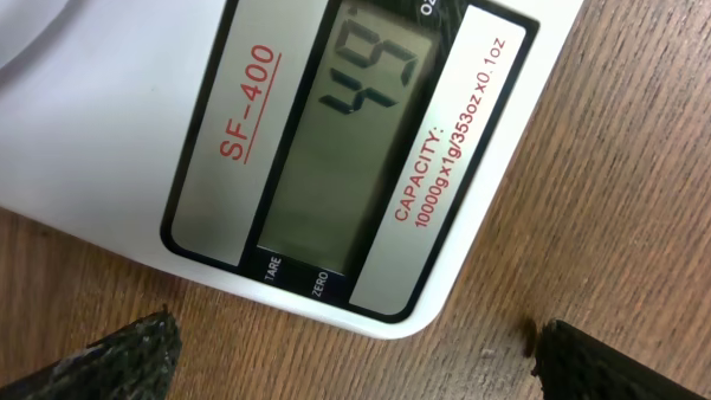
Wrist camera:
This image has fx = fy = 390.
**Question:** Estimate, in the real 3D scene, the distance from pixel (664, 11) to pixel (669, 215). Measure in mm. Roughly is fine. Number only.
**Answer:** 47

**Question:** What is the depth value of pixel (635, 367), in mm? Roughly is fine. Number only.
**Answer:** 68

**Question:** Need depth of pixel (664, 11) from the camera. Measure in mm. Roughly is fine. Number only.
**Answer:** 83

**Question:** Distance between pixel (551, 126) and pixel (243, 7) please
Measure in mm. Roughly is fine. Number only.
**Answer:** 71

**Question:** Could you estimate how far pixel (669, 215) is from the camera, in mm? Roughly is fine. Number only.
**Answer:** 90

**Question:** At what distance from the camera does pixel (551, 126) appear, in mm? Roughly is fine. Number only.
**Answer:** 89

